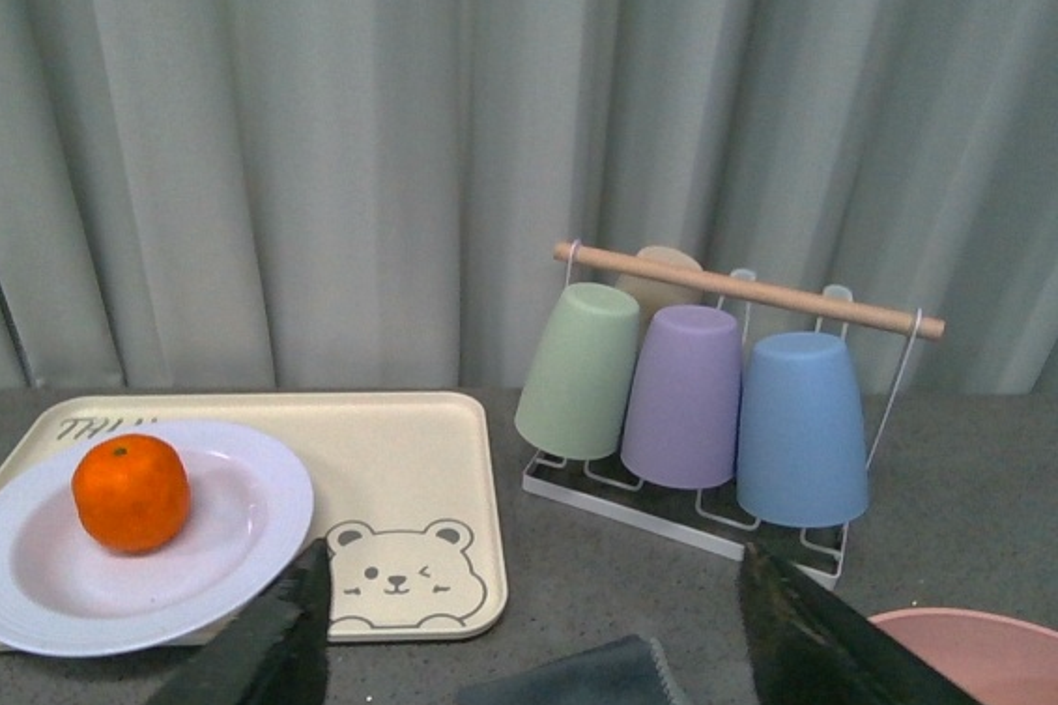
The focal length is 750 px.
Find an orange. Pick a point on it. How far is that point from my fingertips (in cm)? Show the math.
Where the fingertips would meet: at (519, 558), depth ≈ 10.0 cm
Orange: at (129, 485), depth ≈ 47.6 cm
Ahead = object depth − fingertip depth = 47.6 − 10.0 = 37.6 cm
Right of the fingertips ≈ -22.0 cm
Down from the fingertips ≈ 3.8 cm
Total distance = √(ahead² + right² + down²) = √(37.6² + (-22.0)² + 3.8²) = 43.7 cm
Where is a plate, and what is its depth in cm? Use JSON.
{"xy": [38, 586], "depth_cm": 46.5}
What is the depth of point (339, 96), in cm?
56.9
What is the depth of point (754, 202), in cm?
66.4
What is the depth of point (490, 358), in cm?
72.4
